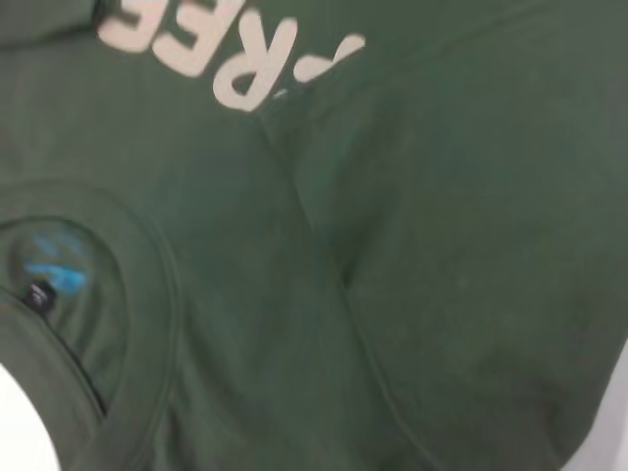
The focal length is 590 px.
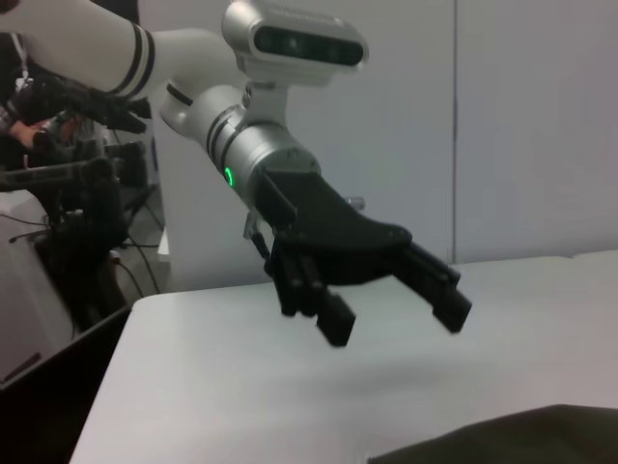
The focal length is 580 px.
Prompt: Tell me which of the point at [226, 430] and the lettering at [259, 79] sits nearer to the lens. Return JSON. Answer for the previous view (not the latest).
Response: {"value": "point at [226, 430]"}

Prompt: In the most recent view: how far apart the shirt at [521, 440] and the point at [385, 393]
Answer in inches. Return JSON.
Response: {"value_in": 5}

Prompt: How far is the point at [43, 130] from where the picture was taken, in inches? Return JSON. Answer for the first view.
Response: {"value_in": 13}

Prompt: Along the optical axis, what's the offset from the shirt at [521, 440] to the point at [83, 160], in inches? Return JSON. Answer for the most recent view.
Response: {"value_in": 39}

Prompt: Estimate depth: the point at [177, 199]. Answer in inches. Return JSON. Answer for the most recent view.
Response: {"value_in": 31}

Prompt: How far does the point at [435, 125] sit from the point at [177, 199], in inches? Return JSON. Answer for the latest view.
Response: {"value_in": 14}

